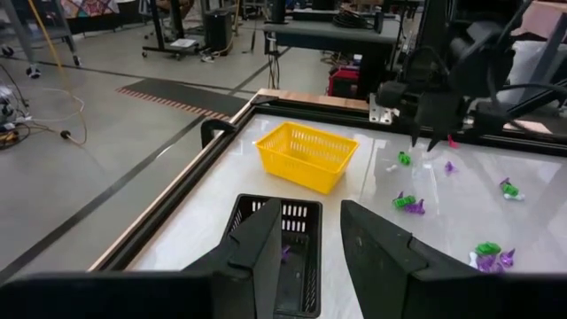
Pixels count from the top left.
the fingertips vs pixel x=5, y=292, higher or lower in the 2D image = higher
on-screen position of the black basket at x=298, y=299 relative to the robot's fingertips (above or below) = below
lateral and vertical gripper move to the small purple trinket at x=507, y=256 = right 11 inches, then down 7 inches
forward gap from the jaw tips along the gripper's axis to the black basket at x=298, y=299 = 6 inches
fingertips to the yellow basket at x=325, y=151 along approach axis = 16 inches
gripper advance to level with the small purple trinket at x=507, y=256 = 8 inches
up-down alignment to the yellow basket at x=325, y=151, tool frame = down 4 inches
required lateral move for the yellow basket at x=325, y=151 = right
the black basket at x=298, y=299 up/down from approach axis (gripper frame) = down 8 inches
